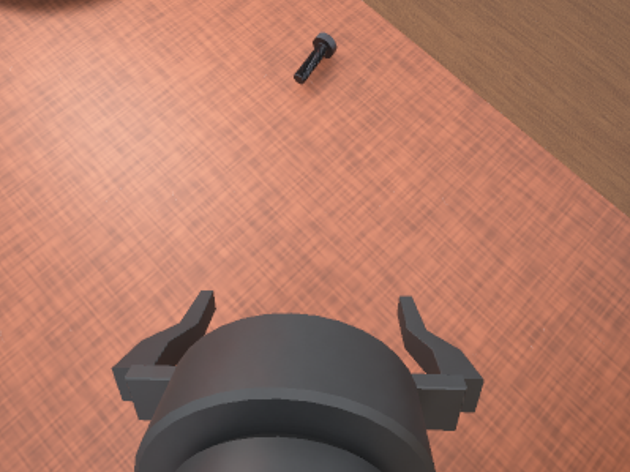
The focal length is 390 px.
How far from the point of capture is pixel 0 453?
0.28 m

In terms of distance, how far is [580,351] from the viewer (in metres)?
0.31

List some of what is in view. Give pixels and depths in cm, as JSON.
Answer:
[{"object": "bolt", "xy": [316, 57], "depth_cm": 36.5}]

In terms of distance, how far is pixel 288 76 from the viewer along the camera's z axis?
37.7cm

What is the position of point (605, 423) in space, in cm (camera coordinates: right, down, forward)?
(22.5, 14.5, 29.5)

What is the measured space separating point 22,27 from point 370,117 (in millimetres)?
350

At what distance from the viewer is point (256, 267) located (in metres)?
0.32

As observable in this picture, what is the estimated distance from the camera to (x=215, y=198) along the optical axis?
340mm

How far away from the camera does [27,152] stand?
1.142 ft

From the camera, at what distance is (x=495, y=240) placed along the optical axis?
33.5cm

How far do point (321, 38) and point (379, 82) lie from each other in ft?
0.23

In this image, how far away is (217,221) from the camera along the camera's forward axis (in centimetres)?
33.4

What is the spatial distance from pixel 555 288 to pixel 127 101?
0.42m

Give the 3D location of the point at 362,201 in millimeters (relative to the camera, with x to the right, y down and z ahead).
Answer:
(42, -31, 342)
